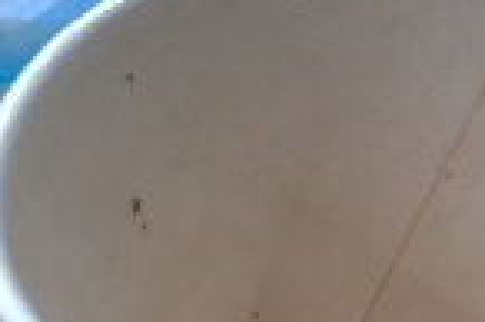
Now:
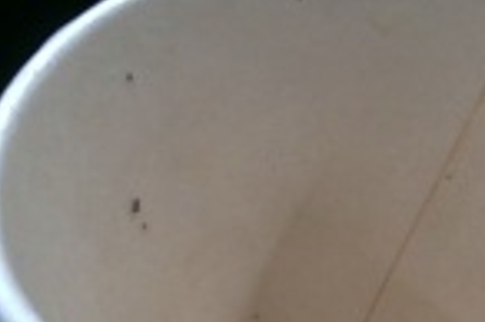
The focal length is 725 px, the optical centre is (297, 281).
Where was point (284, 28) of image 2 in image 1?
moved
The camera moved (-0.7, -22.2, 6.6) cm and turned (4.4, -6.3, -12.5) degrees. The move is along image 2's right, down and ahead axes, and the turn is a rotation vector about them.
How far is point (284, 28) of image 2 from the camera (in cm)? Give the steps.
Same point in image 1: it moved, so can't triangulate
Depth by eye ≈ 8.7 cm
